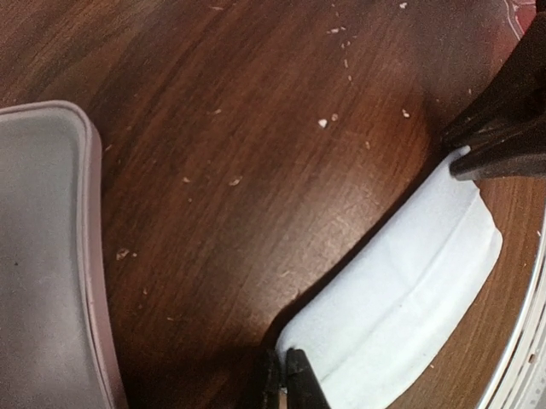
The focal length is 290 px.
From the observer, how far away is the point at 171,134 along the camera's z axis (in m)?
0.090

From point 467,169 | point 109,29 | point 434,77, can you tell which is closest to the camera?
point 109,29

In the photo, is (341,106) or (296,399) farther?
(341,106)

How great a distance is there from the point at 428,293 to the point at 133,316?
0.120m

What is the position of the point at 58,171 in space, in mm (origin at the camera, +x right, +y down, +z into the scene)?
(-73, -14, 75)

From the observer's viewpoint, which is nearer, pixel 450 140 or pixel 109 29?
pixel 109 29

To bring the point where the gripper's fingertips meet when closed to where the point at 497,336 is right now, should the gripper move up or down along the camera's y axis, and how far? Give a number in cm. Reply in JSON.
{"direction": "down", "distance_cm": 2.5}

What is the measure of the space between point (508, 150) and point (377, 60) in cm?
7.0

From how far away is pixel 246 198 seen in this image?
0.315 ft

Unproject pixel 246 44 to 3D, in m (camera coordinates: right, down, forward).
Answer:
(-0.013, -0.066, 0.099)

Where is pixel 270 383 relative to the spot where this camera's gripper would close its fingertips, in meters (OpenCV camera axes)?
(-0.004, -0.005, -0.022)

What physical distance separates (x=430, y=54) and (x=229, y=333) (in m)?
0.167

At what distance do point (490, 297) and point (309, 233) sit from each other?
0.123 m

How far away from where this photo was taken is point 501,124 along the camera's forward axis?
0.338 ft

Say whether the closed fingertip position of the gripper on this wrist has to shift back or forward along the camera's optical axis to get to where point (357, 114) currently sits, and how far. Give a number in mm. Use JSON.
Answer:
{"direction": "forward", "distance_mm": 17}

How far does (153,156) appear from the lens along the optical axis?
0.288 ft

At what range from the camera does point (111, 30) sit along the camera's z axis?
0.084m

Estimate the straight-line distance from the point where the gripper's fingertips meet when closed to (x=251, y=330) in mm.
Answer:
17

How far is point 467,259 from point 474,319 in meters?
0.038

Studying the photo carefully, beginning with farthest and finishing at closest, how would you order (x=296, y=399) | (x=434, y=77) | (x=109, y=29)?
(x=434, y=77) > (x=109, y=29) > (x=296, y=399)

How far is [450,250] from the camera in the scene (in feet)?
0.392

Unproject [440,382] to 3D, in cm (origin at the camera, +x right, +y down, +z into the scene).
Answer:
(8.5, 9.0, 11.9)

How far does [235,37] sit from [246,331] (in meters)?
0.110

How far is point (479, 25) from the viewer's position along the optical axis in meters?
0.151

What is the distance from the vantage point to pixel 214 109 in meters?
0.094

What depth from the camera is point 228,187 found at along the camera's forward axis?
0.094 metres

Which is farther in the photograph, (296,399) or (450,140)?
(450,140)
